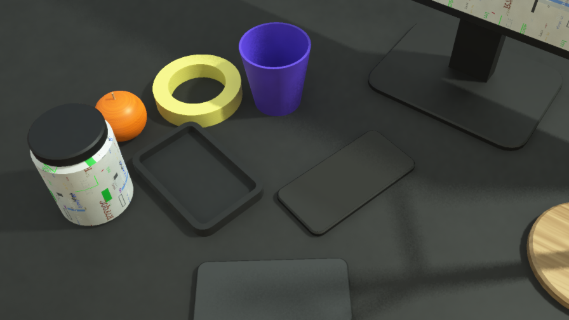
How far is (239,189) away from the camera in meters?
0.68

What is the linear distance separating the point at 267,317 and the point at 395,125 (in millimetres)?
304

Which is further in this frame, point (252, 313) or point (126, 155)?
point (126, 155)

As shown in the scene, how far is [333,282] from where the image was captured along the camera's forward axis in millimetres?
597

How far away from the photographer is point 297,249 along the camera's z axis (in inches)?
24.88

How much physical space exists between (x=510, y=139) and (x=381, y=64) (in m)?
0.20

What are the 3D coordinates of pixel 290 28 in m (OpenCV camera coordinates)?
(0.008, -0.164, 0.733)

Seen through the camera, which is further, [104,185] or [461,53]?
[461,53]

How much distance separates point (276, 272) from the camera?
60.6 cm

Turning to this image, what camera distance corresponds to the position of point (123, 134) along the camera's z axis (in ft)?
2.32

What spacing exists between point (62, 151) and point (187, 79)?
26.9 centimetres

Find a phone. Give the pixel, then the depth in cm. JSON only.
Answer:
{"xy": [345, 182], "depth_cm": 67.8}

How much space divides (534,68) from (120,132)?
54.8 cm

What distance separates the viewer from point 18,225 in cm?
66.2

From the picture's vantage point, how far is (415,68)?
79.6cm

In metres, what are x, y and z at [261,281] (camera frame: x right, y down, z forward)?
(-0.023, 0.124, 0.600)

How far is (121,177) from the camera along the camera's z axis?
0.64 metres

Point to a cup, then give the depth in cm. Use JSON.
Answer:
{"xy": [275, 52], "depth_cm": 76.1}

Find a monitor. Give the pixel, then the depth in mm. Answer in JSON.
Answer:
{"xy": [474, 70], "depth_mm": 772}

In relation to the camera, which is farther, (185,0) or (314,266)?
(185,0)

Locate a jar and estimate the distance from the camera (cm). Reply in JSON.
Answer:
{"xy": [80, 163], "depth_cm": 58.2}
